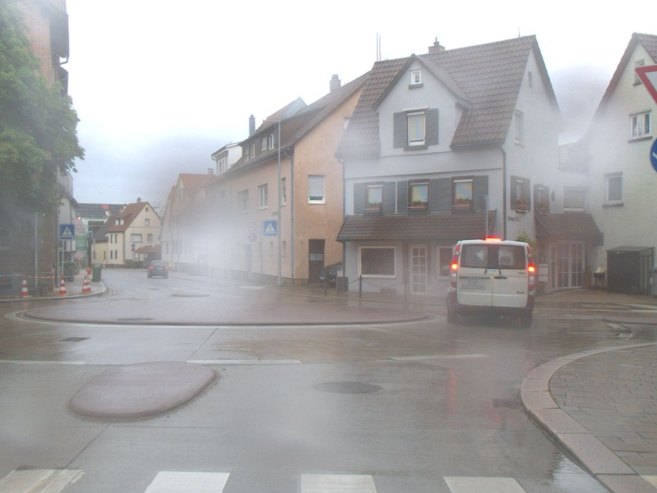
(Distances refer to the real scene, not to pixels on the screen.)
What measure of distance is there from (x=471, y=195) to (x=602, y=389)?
68.1 feet

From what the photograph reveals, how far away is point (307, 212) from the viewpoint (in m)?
38.5

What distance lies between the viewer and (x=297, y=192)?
38404 mm

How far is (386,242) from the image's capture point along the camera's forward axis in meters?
30.7

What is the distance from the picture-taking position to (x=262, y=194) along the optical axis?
45.5 meters

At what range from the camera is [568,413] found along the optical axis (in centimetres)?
708

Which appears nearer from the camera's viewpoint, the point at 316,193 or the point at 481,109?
the point at 481,109

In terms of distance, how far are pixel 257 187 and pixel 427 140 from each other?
18.1 metres

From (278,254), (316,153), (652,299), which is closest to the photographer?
(652,299)

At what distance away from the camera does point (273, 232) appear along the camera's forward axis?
38.5 metres

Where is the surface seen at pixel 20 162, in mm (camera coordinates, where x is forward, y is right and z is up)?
(26726, -11211, 2941)

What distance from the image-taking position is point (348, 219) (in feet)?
104

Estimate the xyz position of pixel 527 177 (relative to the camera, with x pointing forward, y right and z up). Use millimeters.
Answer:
(29985, 7874, 2605)

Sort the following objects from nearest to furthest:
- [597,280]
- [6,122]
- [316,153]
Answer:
[6,122] → [597,280] → [316,153]

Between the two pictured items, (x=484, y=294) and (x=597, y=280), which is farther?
(x=597, y=280)

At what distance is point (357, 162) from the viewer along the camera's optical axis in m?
31.5

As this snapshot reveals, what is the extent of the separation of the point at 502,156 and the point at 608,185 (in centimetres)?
1867

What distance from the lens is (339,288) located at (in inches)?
1263

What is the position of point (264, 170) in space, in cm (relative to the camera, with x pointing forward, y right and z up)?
(4386, -376, 424)

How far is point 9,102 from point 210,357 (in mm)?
20297

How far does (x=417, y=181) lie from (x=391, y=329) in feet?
51.8

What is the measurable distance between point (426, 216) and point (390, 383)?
2110 cm

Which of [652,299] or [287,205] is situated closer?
[652,299]
